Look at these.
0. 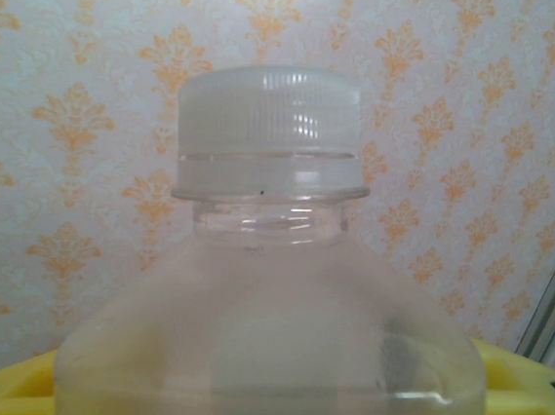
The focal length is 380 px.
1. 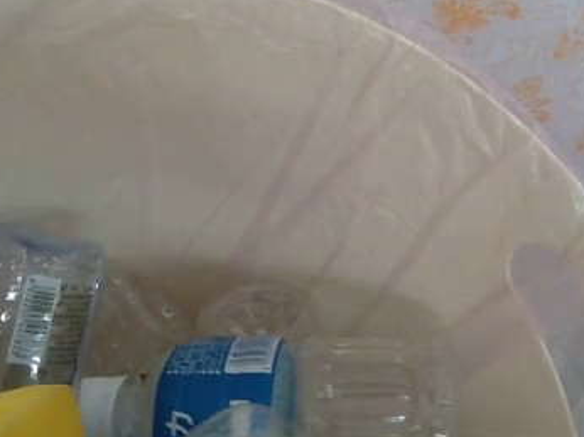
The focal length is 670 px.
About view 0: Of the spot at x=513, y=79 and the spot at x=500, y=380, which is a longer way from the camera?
spot at x=513, y=79

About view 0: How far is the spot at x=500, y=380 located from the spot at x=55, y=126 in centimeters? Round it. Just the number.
34

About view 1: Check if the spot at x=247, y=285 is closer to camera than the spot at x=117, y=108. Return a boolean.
False

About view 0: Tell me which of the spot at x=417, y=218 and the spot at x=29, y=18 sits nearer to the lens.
spot at x=29, y=18

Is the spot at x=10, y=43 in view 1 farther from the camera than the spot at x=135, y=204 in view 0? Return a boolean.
False

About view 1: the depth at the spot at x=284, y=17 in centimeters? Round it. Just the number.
24

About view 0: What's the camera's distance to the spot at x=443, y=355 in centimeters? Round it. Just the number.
7

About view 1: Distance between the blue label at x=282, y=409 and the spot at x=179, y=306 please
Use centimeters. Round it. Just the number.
14

